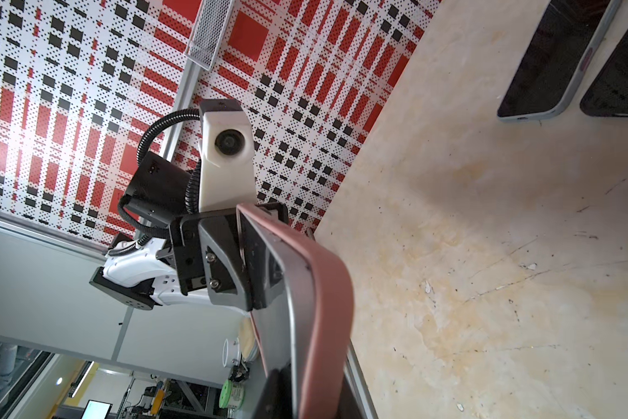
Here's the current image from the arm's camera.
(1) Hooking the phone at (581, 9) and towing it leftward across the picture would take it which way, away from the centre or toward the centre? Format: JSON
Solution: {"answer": "toward the centre"}
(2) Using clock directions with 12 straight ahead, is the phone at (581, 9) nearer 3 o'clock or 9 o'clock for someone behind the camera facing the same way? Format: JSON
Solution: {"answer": "3 o'clock"}
